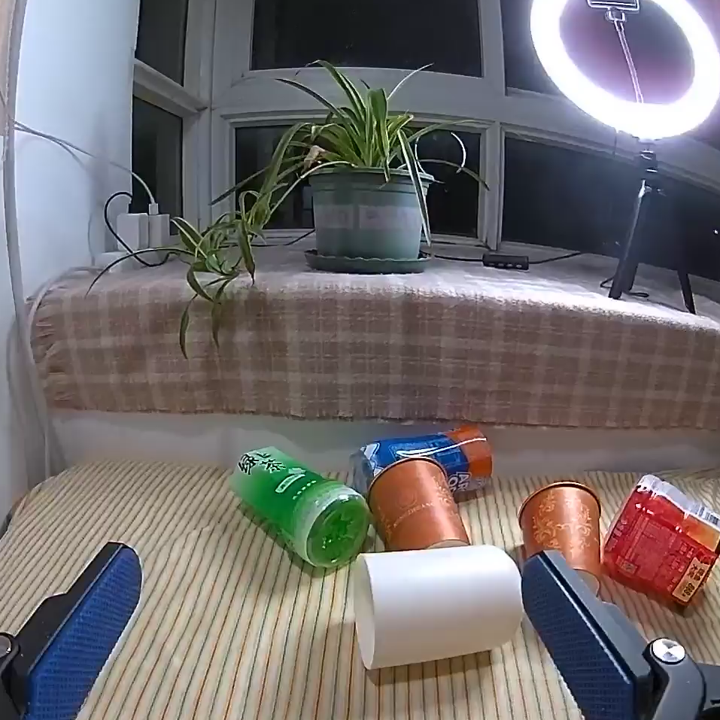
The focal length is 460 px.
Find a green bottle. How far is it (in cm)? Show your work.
Position in the image: (318, 519)
Endpoints: (280, 541), (316, 473)
Apparent size = √((316 - 280)² + (541 - 473)²) = 77 px
Real size ≈ 6.0 cm
Distance = focal length × real size / apparent size = 460 × 6.0 / 77 = 35.8 cm
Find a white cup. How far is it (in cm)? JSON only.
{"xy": [435, 603], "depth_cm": 24.4}
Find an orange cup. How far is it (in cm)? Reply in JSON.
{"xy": [560, 515], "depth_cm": 31.8}
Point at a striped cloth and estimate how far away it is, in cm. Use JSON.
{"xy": [235, 702], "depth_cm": 24.5}
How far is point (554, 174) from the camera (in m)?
0.99
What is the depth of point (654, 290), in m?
0.56
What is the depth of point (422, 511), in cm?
33.8
